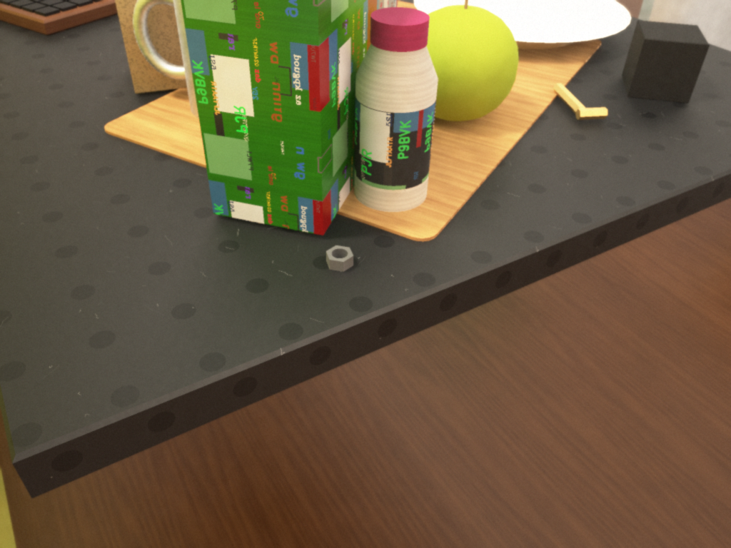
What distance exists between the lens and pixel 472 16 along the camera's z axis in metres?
0.419

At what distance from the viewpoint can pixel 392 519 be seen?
1.063 metres

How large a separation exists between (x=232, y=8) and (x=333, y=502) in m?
0.950

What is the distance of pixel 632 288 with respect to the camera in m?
1.549

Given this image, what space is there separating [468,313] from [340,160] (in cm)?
115.3

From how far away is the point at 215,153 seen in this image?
1.103 ft

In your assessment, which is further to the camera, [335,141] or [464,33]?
[464,33]

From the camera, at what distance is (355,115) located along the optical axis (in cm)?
35.5

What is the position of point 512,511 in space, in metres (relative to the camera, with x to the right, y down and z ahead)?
(0.250, 0.406, 1.078)

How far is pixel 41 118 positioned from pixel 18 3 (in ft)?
0.776

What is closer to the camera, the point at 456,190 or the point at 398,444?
the point at 456,190

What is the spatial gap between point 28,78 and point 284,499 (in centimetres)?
80.3

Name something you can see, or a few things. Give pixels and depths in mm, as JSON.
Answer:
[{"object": "nut", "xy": [339, 258], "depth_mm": 326}, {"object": "hex key", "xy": [577, 105], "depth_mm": 475}]

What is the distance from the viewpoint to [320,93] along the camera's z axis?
29.8 cm

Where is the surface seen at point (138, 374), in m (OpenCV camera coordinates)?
(-0.097, 0.043, 0.271)

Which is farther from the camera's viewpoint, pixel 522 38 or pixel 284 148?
pixel 522 38

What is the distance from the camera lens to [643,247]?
1.682 metres

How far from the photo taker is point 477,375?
1317mm
